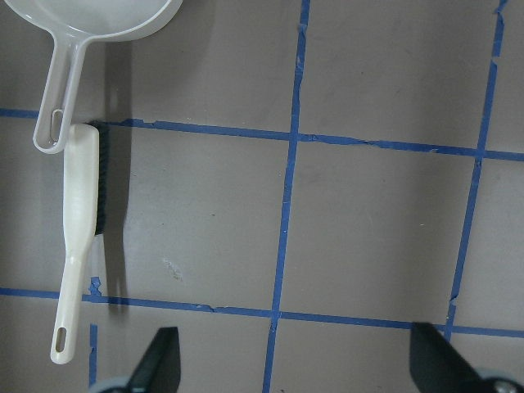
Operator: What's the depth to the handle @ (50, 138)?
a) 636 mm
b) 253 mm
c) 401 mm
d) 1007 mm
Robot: c
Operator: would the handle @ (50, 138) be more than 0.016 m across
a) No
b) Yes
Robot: b
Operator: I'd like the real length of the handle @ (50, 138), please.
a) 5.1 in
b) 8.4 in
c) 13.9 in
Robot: a
